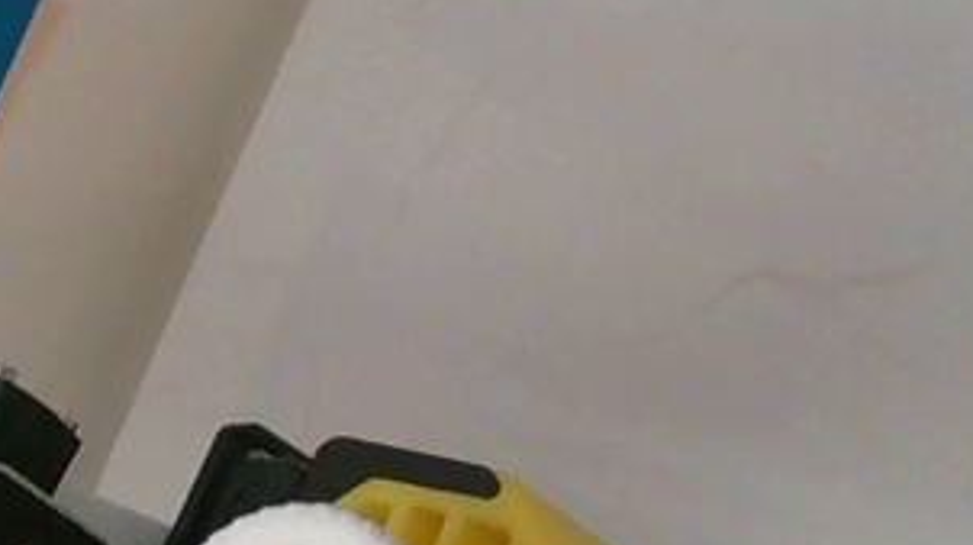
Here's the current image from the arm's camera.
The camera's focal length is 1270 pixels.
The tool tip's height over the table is 30.4 cm.
